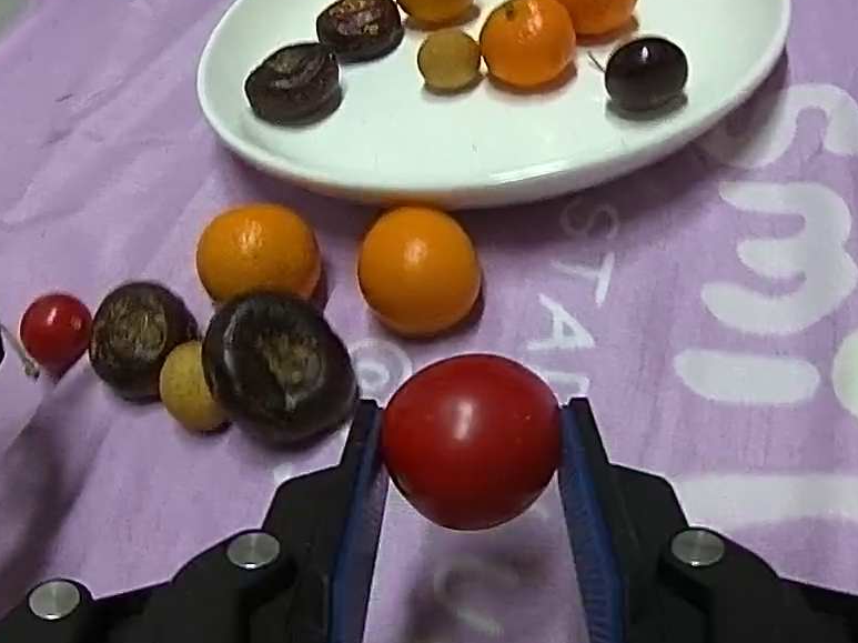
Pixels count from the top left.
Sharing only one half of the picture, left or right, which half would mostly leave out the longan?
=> right
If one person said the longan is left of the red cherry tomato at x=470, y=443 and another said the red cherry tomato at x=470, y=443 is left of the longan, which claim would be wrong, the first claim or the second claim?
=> the second claim
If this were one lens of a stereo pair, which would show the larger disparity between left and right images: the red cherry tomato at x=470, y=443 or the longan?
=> the red cherry tomato
